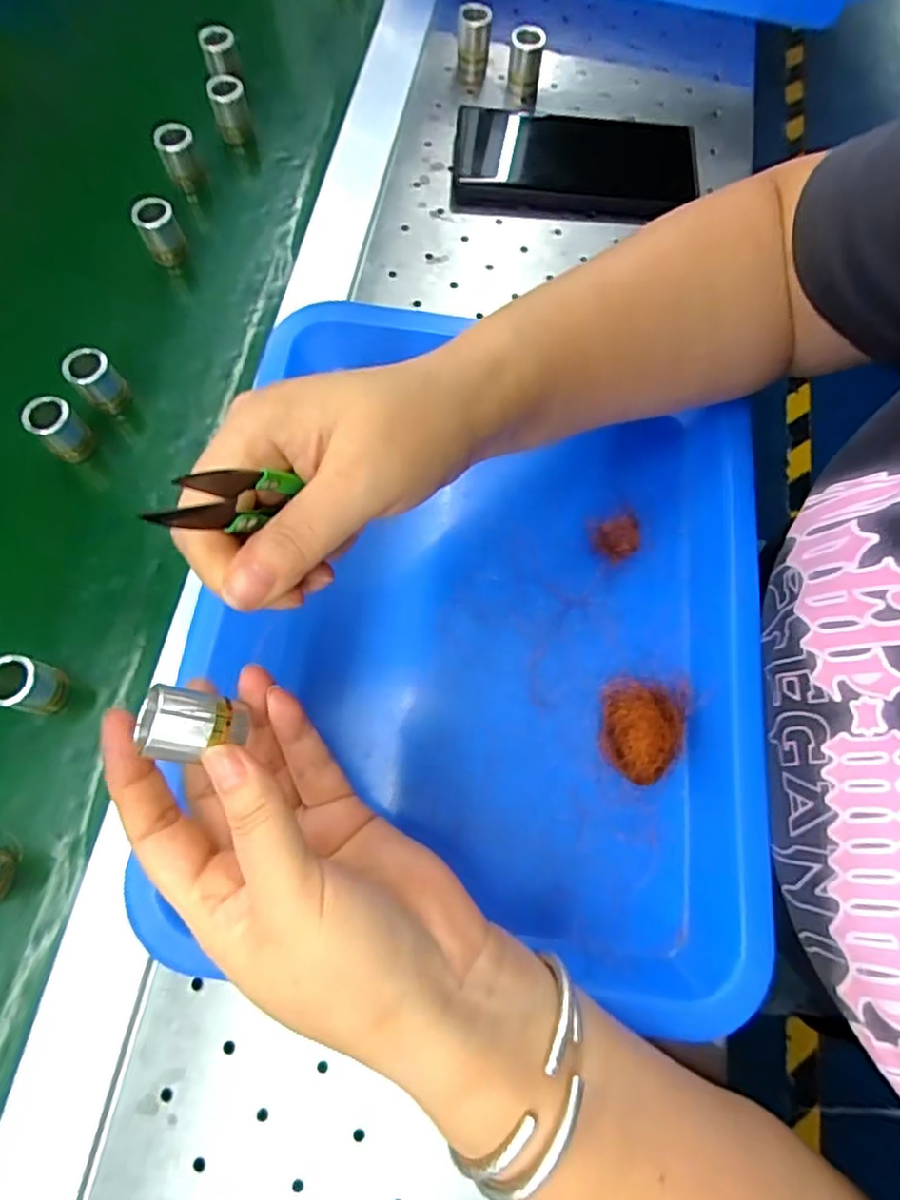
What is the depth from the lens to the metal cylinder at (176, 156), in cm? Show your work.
Edges: (169, 121), (187, 192)
Real span parallel to the image plane ≈ 4.8 cm
Span in pixels = √((187 - 169)² + (192 - 121)²) = 73 px
Focal length ≈ 620 px
Distance = focal length · real span / span in pixels = 620 · 4.8 / 73 = 40.8 cm
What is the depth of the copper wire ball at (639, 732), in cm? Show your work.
Edges: (643, 679), (643, 786)
Real span parallel to the image plane ≈ 4.9 cm
Span in pixels = 786 - 679 = 107 px
Distance = focal length · real span / span in pixels = 620 · 4.9 / 107 = 28.4 cm
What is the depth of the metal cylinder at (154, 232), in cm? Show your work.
Edges: (141, 197), (176, 267)
Real span parallel to the image plane ≈ 4.9 cm
Span in pixels = √((176 - 141)² + (267 - 197)²) = 78 px
Distance = focal length · real span / span in pixels = 620 · 4.9 / 78 = 38.9 cm
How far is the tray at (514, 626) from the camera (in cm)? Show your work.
Edges: (283, 321), (731, 1032)
Real span parallel to the image plane ≈ 41.3 cm
Span in pixels = √((731 - 283)² + (1032 - 321)²) = 840 px
Distance = focal length · real span / span in pixels = 620 · 41.3 / 840 = 30.5 cm
